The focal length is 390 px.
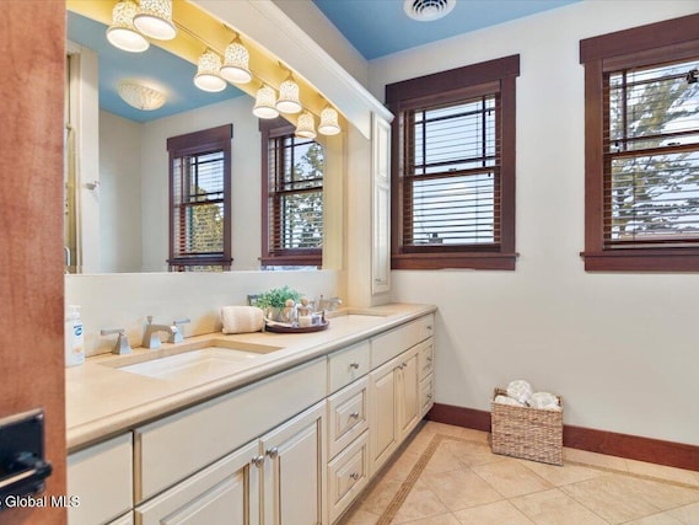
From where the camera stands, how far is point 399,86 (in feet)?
9.86

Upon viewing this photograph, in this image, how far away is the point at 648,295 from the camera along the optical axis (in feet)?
7.60

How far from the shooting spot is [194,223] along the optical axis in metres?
1.67

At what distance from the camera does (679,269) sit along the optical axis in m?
2.22

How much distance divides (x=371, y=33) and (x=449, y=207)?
52.9 inches

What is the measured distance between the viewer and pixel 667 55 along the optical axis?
227 cm

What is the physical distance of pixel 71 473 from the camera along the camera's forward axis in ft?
2.37

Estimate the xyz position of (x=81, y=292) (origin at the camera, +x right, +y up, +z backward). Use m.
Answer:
(-0.88, -0.10, -1.27)

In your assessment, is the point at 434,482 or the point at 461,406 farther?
the point at 461,406

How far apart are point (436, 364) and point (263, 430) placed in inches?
75.9

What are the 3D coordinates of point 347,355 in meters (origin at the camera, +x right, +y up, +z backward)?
(-0.01, -0.41, -1.71)

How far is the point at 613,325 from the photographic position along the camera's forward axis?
2.41 metres

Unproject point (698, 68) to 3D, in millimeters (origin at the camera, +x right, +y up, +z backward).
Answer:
(1979, 1101, -2217)

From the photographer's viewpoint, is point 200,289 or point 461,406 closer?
point 200,289

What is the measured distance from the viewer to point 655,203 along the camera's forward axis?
2.30 m

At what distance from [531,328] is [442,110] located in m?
1.69

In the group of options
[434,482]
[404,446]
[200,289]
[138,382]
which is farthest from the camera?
[404,446]

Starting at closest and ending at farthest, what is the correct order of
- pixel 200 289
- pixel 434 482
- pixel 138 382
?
pixel 138 382 < pixel 200 289 < pixel 434 482

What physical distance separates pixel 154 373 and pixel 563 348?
7.84 ft

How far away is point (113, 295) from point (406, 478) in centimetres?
175

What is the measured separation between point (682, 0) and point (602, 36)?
396mm

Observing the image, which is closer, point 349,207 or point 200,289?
point 200,289

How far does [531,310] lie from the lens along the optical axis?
103 inches
